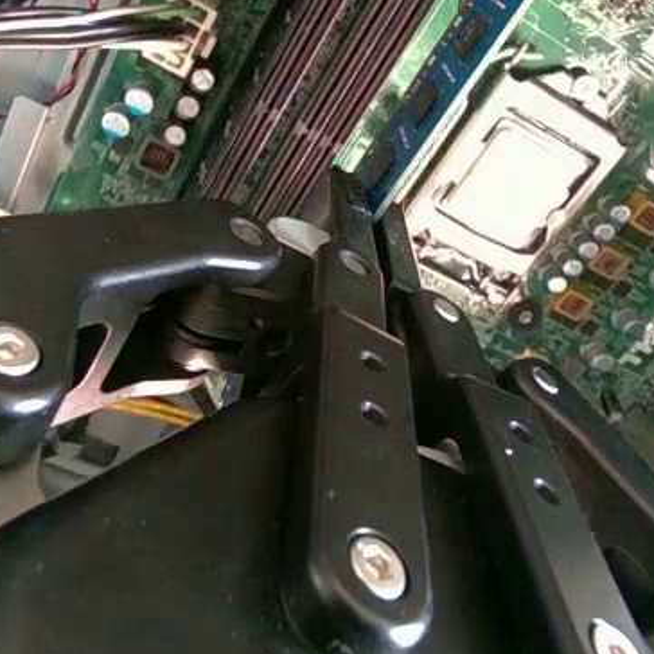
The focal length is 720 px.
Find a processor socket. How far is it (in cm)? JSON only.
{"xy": [529, 157], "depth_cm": 20.6}
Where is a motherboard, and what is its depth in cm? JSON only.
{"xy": [593, 56], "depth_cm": 19.6}
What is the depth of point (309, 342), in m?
0.102
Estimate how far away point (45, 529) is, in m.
0.062
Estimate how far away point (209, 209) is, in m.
0.118
